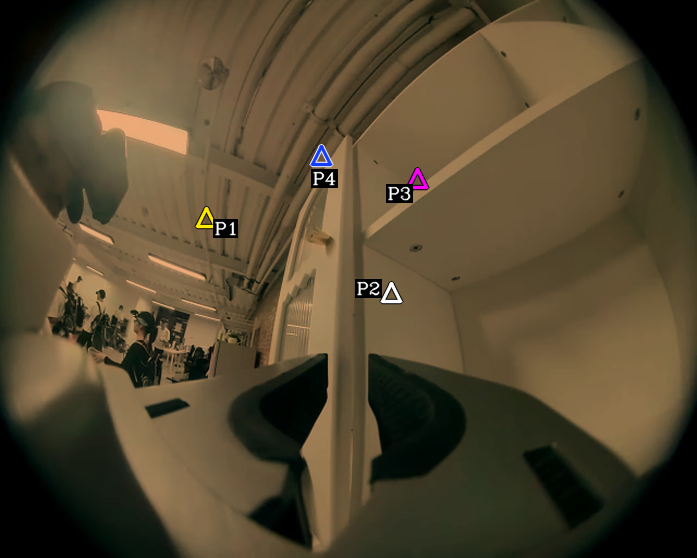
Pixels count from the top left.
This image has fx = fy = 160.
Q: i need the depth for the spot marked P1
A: Roughly 63.7in.
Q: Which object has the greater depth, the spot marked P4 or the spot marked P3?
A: The spot marked P4.
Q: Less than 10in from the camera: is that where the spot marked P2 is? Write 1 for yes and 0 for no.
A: 1
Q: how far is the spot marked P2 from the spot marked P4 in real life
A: Roughly 39.9in.
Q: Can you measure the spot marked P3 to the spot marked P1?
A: Roughly 93.6in.
